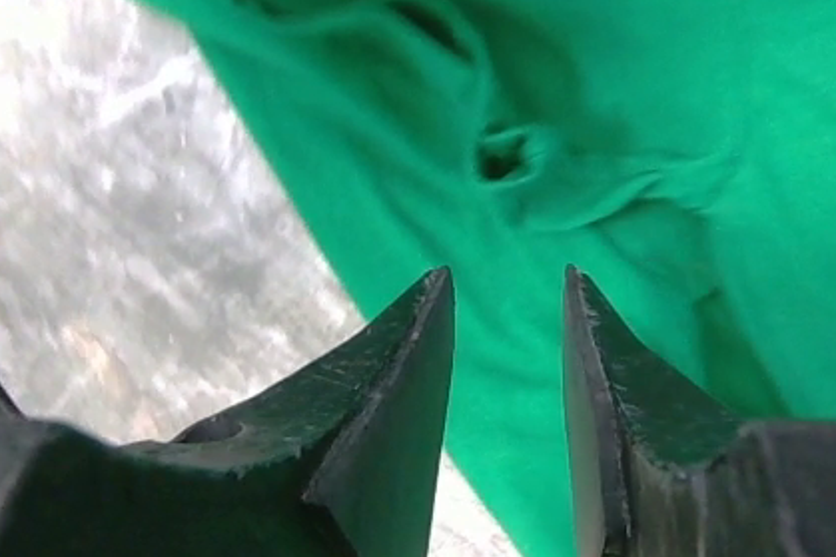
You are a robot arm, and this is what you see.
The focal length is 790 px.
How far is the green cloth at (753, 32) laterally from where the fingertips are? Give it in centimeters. right 6.0 cm
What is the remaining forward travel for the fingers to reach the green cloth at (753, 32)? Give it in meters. 0.077 m
